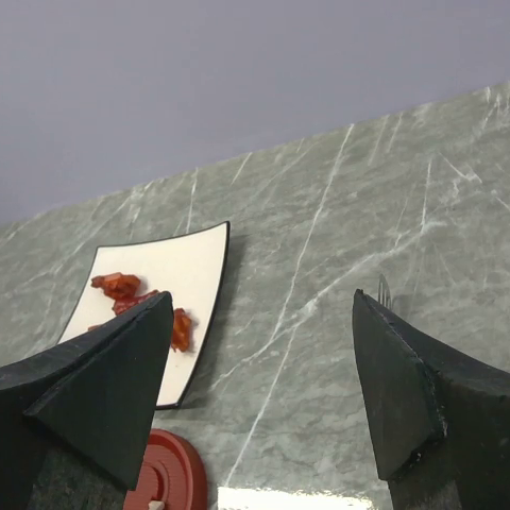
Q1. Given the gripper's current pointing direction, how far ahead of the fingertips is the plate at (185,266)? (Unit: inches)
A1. 8.5 inches

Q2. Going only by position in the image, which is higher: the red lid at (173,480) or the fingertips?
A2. The fingertips

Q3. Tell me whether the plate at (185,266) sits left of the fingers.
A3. Yes

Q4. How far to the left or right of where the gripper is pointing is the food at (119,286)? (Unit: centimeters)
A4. Left 17.7 centimeters

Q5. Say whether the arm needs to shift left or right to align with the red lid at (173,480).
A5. Left

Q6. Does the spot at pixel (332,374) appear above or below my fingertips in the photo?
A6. Below

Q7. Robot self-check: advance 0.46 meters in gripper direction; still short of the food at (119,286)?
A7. No

